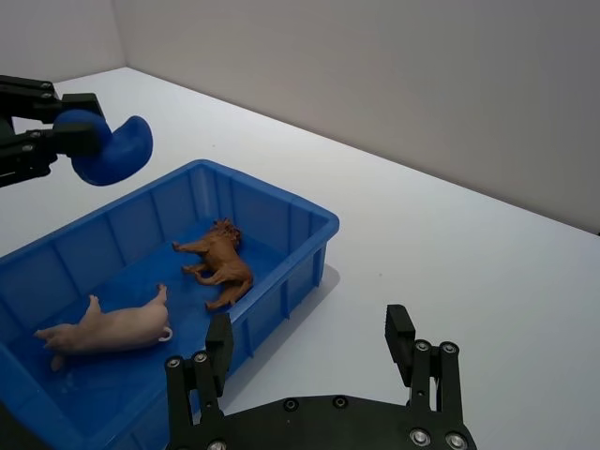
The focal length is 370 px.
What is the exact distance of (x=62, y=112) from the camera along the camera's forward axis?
0.715ft

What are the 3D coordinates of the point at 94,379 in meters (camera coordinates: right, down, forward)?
(-0.152, 0.115, 0.274)

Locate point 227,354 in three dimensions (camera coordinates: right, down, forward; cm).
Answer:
(-3.0, 5.5, 15.7)

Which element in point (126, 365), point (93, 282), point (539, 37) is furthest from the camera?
point (539, 37)

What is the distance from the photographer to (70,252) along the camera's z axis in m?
0.306

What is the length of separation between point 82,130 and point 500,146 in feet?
1.466

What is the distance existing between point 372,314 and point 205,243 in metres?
0.167

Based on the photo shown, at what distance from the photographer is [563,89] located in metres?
0.385

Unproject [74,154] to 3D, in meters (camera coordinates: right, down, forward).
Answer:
(-0.123, -0.039, 0.203)

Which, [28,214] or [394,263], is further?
[28,214]

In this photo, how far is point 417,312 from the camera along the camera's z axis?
330 mm

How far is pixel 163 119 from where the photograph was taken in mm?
638

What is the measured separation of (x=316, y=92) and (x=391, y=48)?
0.139 meters

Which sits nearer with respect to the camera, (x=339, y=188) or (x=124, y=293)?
(x=124, y=293)

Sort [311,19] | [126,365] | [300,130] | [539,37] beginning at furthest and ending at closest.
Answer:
[300,130], [311,19], [539,37], [126,365]

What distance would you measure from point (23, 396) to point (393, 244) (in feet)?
1.087

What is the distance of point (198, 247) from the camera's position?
1.140 feet

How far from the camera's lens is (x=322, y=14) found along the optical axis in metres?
0.508

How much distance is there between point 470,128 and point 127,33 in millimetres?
747

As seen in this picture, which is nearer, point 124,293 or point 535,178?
point 124,293

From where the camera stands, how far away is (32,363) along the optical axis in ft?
0.923

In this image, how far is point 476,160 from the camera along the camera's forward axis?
477 millimetres

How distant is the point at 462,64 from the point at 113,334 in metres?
0.456
